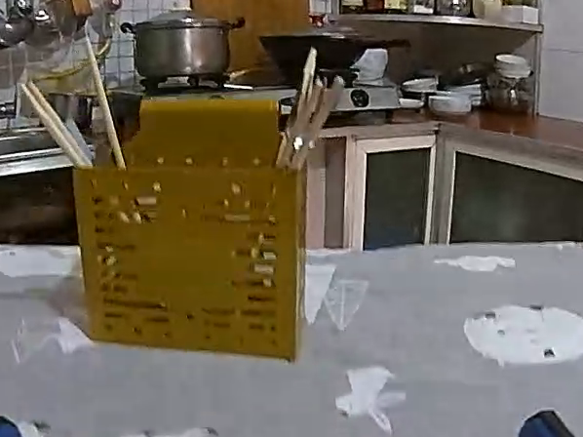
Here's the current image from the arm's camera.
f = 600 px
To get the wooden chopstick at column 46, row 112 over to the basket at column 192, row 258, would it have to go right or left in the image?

right

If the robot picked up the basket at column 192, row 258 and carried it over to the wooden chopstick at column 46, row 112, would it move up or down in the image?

up

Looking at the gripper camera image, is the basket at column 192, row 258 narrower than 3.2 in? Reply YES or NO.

NO

